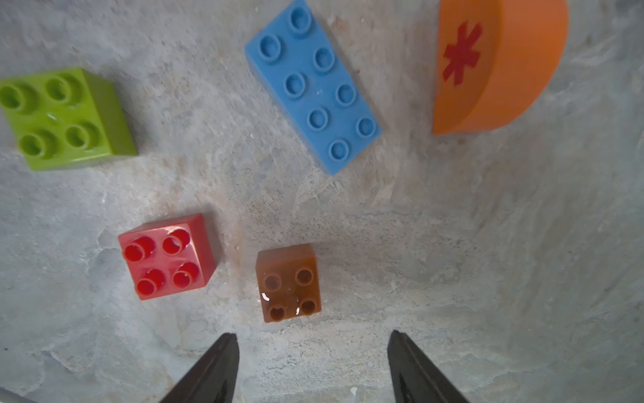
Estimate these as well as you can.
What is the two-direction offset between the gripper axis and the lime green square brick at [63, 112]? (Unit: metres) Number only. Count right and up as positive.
(-0.102, 0.081)
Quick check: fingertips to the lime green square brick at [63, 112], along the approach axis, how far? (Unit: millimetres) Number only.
36
